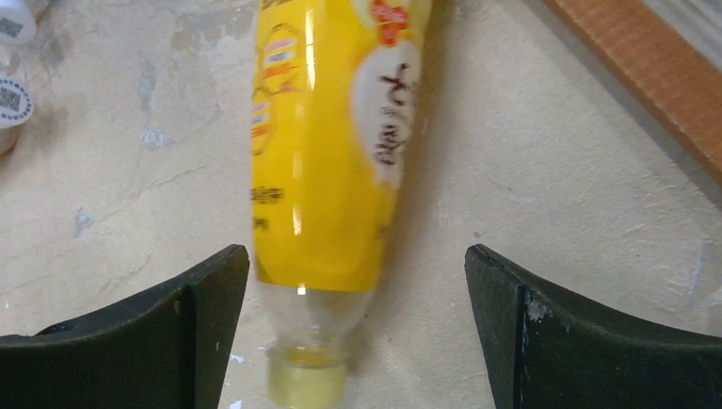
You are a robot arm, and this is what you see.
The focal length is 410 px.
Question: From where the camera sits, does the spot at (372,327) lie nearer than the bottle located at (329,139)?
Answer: No.

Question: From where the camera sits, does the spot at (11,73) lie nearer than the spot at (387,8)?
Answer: No.

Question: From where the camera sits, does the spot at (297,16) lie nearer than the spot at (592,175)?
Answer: Yes.

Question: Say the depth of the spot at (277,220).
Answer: The image puts the spot at (277,220) at a depth of 13.9 centimetres.

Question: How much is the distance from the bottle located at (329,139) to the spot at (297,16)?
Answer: The bottle located at (329,139) and the spot at (297,16) are 4.2 centimetres apart.

